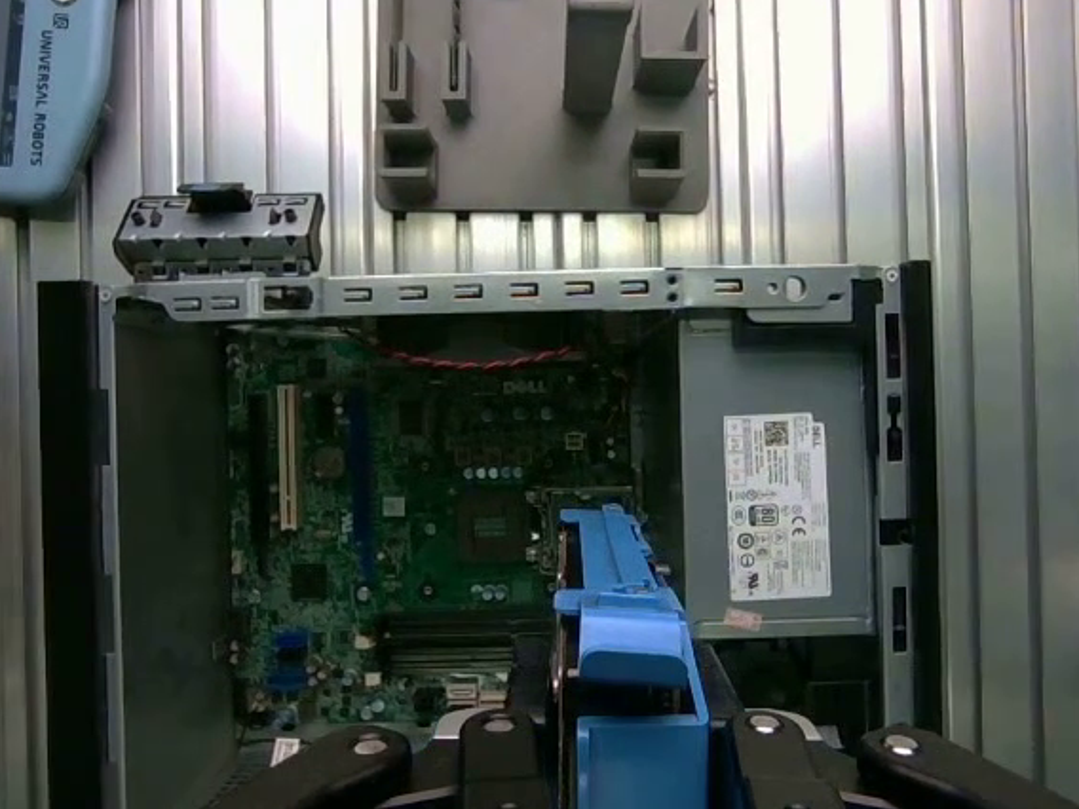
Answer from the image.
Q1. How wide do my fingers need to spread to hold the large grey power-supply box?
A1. 3.3 inches

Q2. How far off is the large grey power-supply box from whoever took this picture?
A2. 12.4 inches

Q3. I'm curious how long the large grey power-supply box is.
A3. 4.7 inches

